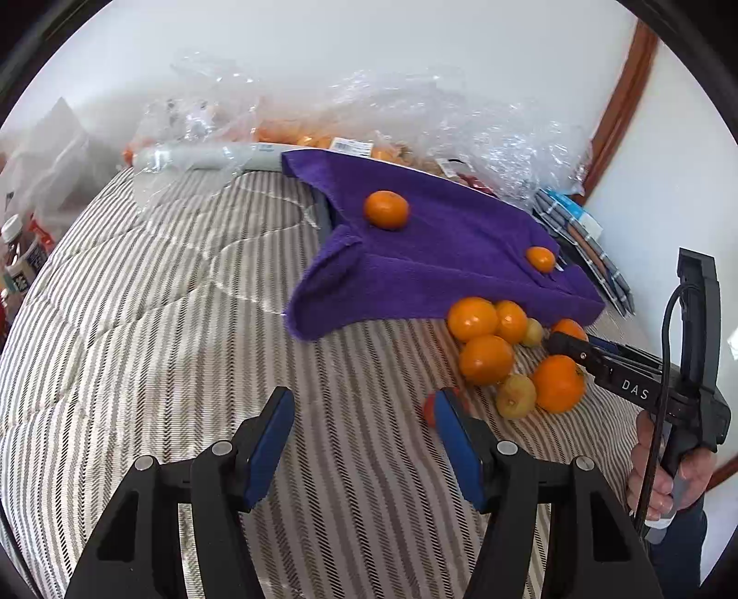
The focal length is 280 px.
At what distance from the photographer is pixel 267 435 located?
0.08m

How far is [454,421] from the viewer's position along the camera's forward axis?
0.300 feet

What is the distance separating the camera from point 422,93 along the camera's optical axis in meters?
0.35

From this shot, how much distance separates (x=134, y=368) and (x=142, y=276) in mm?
73

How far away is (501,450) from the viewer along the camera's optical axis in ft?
0.23

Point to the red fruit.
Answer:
(429,409)

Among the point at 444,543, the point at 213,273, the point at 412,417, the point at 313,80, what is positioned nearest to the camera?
the point at 444,543

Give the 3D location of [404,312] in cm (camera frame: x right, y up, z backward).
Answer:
(2.6, 0.5, -18.3)

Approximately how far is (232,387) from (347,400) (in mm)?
57

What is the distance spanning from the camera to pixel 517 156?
1.212ft

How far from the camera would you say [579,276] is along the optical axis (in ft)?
0.96

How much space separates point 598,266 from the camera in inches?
14.73

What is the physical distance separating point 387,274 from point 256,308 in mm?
79

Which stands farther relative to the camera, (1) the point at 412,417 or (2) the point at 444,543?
(1) the point at 412,417

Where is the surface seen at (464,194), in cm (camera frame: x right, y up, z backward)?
(13.5, 17.1, -34.1)

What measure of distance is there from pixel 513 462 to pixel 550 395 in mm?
119

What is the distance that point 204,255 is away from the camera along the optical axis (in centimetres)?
17.7

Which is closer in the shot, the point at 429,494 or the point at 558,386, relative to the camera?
the point at 429,494
